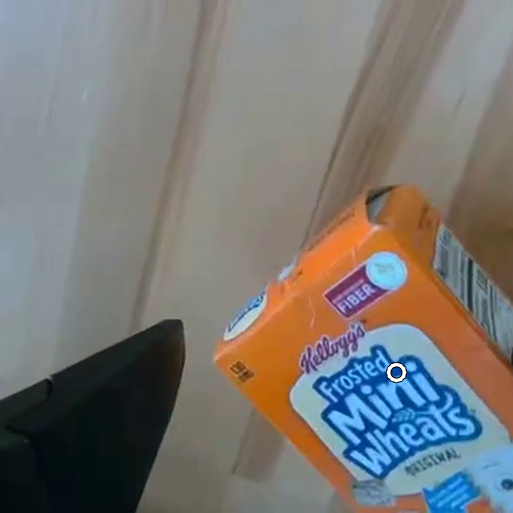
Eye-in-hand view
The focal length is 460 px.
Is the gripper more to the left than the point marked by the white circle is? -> yes
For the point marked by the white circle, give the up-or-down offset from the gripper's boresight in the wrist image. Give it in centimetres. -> 0.5 down
